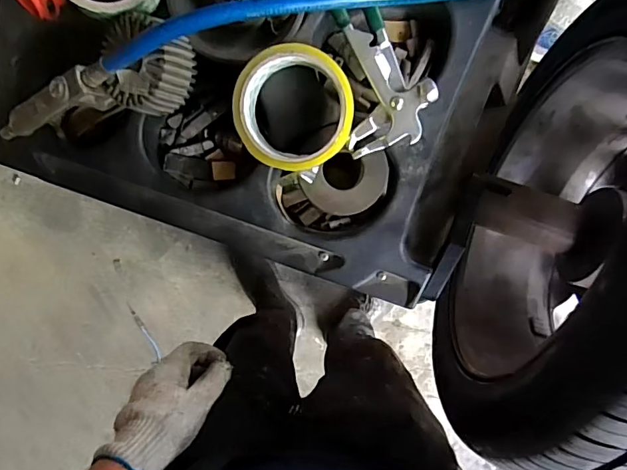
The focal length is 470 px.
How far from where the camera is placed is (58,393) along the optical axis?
4.456 ft

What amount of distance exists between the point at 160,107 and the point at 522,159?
0.603 meters

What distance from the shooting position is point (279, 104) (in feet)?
1.361

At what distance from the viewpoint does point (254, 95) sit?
406 mm

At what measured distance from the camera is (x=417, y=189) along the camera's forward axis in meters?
0.446

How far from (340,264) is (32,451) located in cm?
141.4

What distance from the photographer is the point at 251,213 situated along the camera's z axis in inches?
17.65

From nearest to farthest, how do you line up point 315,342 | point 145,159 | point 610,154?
1. point 145,159
2. point 610,154
3. point 315,342

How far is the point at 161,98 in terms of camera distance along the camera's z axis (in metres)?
0.374

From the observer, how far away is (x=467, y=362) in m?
0.622

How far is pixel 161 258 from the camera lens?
1.297 metres

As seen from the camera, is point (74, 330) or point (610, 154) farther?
point (74, 330)

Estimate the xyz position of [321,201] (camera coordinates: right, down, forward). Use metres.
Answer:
(0.007, -0.029, 0.420)

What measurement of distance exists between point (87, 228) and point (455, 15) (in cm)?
118.5

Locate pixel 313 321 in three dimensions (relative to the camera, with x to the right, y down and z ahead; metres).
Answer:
(0.000, 0.237, 1.271)

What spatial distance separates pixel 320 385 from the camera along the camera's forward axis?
678 millimetres

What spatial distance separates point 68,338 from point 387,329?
35.68 inches

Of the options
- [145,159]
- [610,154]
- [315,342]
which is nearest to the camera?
[145,159]

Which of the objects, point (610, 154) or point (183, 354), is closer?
point (183, 354)

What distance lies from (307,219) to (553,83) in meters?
0.465

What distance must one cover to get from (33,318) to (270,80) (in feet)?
4.082

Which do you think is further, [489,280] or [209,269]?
[209,269]

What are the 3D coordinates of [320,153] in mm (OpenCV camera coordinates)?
(5, -64, 375)
